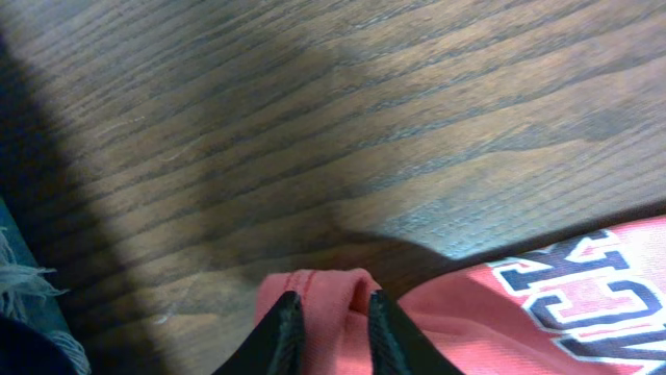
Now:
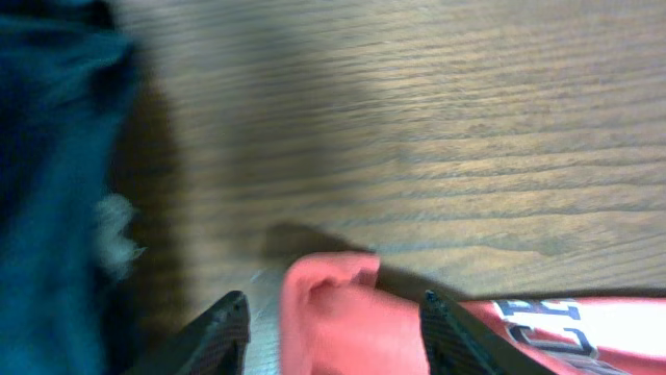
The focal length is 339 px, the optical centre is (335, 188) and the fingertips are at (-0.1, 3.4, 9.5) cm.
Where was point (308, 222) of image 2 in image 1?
[245, 181]
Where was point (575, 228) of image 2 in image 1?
[638, 88]
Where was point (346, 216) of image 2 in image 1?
[292, 160]
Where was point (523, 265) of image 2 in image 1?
[563, 163]
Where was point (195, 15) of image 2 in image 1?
out of view
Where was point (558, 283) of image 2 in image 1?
[623, 178]
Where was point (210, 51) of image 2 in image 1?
out of view
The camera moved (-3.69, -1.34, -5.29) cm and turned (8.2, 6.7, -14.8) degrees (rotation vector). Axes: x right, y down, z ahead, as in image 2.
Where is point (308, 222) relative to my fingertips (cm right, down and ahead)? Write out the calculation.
Match in image 1: (245, 181)
Lens distortion: small
Corrected for the turn = (245, 181) rotated by (-8.2, -6.7, 14.8) degrees = (200, 201)
Shift in x = 200 - 308 = -108 px
Pixels from centre = 200 - 335 = -135 px
Depth = (focal length * move right - pixels from centre * move ahead) / shift = (339 * (-3.69) - (-135) * (-5.29)) / (-108) = (-1250.91 - 714.15) / (-108) = -1965.06 / (-108) = 18.2 cm
Right of the camera = (x - centre x) * depth / focal length = (308 - 335) * 18.2 / 339 = -1.4 cm
Down from the camera = (y - centre y) * depth / focal length = (222 - 188) * 18.2 / 339 = 1.8 cm
From the fingertips = (right, down, depth) - fingertips = (-1.4, 1.8, 18.2) - (-0.1, 3.4, 9.5) = (-1.3, -1.6, 8.7) cm
Between the fingers? no
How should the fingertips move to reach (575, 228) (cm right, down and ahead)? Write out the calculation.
Match in image 1: (638, 88)
Lens distortion: small, but the shift is too small to rely on once the turn is undone
Depth by eye ~ 18.9 cm
Right of the camera ~ 13.6 cm
Down from the camera ~ 2.3 cm
From the fingertips = (right, down, depth) - fingertips = (13.6, 2.3, 18.9) - (-0.1, 3.4, 9.5) = (13.7, -1.1, 9.4) cm
Between the fingers? no
